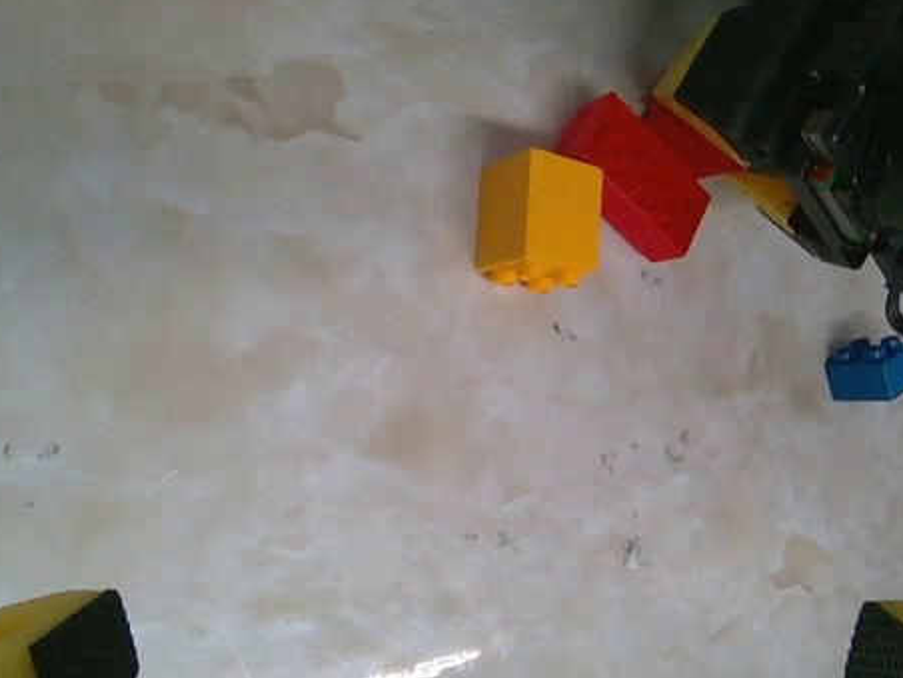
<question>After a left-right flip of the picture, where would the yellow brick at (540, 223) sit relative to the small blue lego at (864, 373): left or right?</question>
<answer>Right</answer>
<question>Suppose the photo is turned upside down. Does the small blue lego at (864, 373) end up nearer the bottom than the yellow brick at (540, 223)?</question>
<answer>No</answer>
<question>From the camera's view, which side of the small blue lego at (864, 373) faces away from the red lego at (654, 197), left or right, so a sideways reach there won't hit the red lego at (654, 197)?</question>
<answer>Right</answer>
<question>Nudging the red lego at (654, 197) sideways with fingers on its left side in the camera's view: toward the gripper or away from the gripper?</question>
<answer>Away from the gripper</answer>
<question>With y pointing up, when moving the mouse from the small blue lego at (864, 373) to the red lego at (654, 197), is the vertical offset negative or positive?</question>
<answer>Positive</answer>
